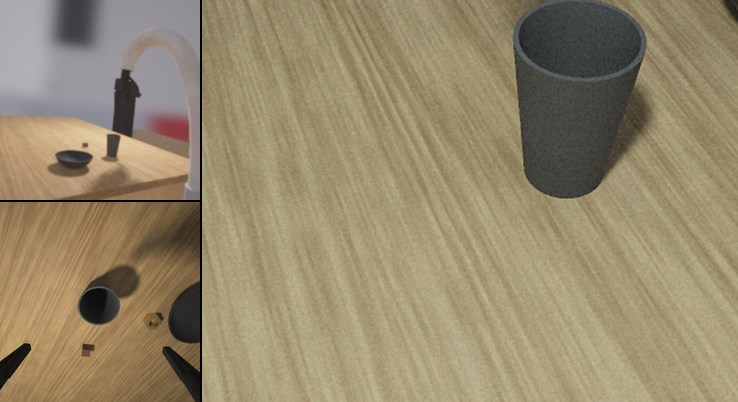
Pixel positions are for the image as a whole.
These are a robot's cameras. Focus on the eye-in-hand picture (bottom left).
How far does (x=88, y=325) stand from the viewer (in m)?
0.348

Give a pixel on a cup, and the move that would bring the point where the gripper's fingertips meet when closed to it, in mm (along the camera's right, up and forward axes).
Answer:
[98, 303], offset (-1, 33, 191)

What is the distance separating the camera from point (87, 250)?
27.7 centimetres

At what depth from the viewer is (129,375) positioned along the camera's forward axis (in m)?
0.426

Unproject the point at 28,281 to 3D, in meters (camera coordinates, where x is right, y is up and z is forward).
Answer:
(-0.168, 0.048, 0.298)

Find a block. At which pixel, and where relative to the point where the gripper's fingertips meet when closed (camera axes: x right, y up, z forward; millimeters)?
[86,350], offset (-36, -96, 249)

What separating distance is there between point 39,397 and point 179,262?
0.607 meters

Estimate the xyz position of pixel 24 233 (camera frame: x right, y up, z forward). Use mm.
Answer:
(-155, 140, 261)

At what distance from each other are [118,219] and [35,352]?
0.407 meters

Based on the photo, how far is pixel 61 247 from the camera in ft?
0.897

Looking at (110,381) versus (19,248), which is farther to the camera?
(110,381)

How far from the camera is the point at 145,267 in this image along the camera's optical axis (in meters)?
0.295

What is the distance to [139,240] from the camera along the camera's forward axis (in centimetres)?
27.3

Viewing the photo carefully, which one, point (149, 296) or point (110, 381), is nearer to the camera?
point (149, 296)

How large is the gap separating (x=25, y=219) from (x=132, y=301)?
0.952 feet

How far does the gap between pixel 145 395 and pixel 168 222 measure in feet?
1.788

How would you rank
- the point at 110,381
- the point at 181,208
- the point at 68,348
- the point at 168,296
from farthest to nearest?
the point at 110,381 > the point at 68,348 > the point at 168,296 > the point at 181,208

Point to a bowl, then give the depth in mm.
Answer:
(186, 317), 345 mm

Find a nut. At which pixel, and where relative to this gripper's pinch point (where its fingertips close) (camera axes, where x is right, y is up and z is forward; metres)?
(154,323), offset (0.150, -0.021, 0.241)

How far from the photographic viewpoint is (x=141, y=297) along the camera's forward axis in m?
0.322

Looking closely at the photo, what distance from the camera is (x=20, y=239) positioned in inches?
10.42
